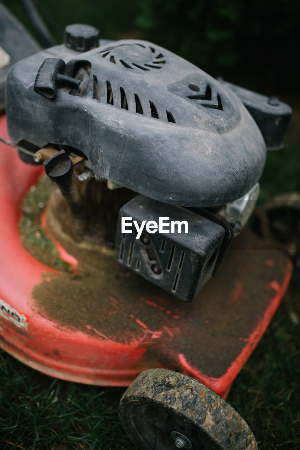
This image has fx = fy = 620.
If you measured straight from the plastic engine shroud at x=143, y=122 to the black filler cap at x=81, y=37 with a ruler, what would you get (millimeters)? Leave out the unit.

188

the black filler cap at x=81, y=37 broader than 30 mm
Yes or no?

Yes.

